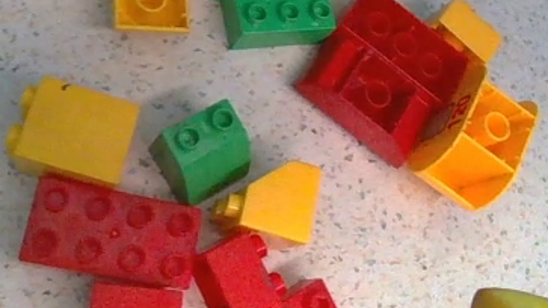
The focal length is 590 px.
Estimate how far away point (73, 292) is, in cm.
22.7
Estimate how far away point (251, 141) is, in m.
0.268
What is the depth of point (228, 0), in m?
0.272
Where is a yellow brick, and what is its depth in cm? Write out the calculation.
Location: (74, 133)
Edges: (22, 120), (127, 150)
Apparent span = sqrt((127 - 22)**2 + (150 - 120)**2) = 109 px
Physical span ~ 3.9 cm
Distance from the camera = focal length * physical span / apparent span = 590 * 3.9 / 109 = 21.1 cm
